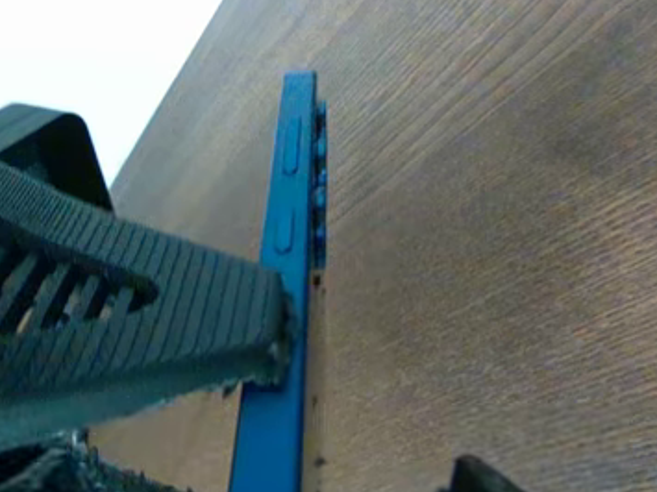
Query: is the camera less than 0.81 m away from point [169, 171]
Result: yep
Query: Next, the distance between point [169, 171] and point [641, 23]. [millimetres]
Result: 404 mm
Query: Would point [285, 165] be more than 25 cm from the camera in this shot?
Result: nope
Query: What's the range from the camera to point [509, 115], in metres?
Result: 0.219 m
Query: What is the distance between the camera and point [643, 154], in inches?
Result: 7.0 in
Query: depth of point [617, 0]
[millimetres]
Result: 193 mm
